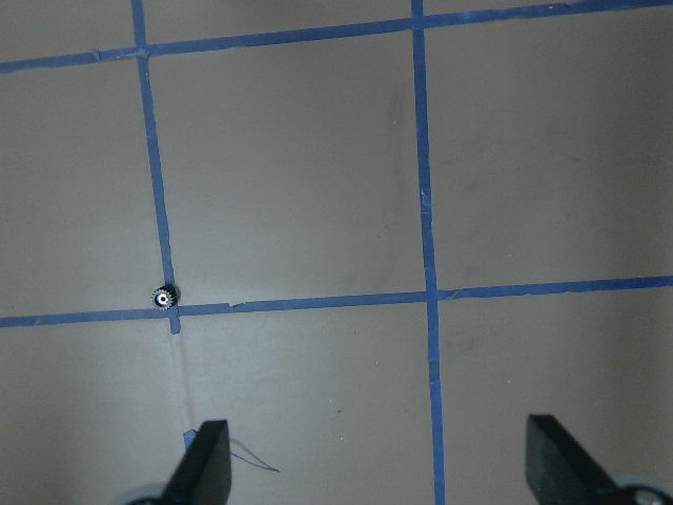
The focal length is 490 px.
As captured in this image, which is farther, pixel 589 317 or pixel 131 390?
pixel 131 390

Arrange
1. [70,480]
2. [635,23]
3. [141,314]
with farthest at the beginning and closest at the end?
[70,480] → [141,314] → [635,23]

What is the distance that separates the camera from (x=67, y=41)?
434 millimetres

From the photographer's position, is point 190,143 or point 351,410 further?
point 351,410

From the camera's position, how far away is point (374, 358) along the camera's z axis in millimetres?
467

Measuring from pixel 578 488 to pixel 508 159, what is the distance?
357 millimetres

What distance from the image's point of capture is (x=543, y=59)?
0.41 metres

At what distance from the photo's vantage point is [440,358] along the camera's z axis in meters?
0.46

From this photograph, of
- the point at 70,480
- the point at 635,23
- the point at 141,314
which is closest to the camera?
the point at 635,23

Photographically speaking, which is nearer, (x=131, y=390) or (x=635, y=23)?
(x=635, y=23)

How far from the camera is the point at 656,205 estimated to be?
1.405 feet

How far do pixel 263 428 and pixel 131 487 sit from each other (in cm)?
15.7

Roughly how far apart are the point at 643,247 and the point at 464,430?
23.5 centimetres

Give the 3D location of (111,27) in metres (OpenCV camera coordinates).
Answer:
(-0.200, -0.198, 0.430)

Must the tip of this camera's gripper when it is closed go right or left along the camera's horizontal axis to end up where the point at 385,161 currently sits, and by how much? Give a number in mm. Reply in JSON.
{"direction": "right", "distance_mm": 30}

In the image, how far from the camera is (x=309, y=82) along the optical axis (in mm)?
428

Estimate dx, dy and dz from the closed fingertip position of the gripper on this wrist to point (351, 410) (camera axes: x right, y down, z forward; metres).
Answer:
(0.001, 0.097, 0.317)

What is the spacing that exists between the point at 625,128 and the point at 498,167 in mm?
110

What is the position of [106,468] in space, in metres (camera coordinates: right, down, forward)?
(-0.240, 0.223, 0.504)

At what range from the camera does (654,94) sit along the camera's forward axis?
41.3 cm

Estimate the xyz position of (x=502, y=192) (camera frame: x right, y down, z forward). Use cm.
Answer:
(14.5, -5.4, 43.4)

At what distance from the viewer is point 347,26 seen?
418 mm

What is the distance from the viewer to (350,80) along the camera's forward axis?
0.43 meters

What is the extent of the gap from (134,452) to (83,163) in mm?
292

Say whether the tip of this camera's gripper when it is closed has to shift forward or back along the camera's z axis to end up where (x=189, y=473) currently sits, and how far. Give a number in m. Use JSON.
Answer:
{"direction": "back", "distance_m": 0.045}

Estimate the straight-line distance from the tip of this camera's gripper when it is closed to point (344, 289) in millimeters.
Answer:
298

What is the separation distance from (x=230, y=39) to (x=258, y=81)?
42 millimetres
